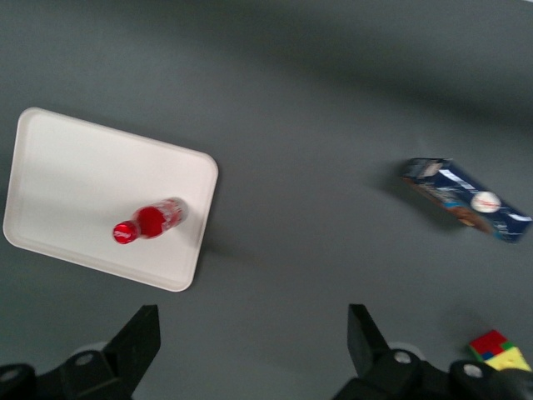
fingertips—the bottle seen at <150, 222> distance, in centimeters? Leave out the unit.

33.9

